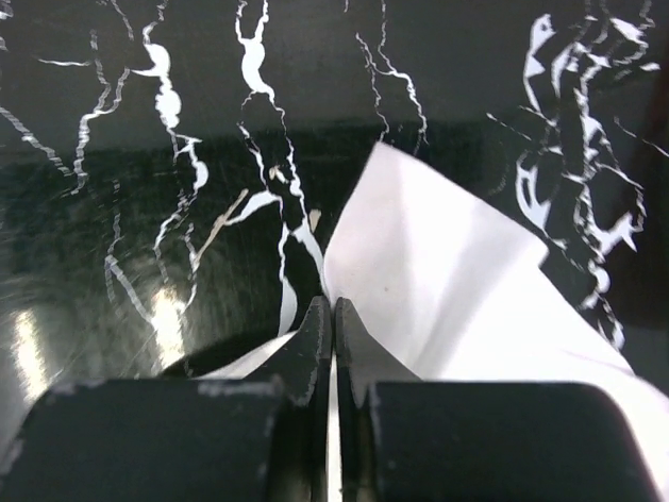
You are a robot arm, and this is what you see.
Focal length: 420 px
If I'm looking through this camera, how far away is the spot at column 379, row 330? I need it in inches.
6.4
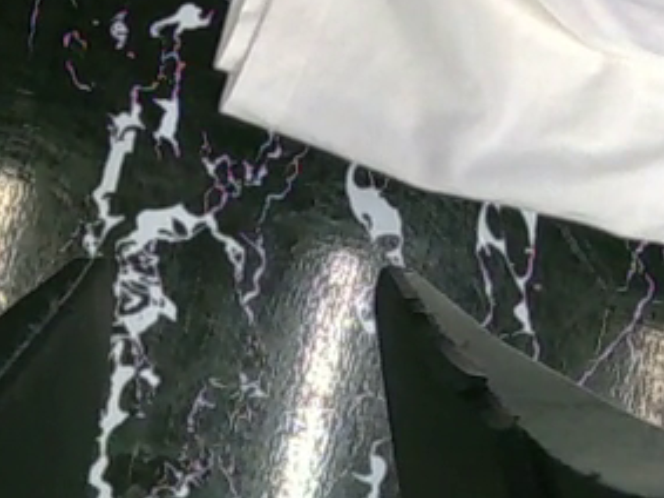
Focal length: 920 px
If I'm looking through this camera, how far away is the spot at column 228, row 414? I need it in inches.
13.7
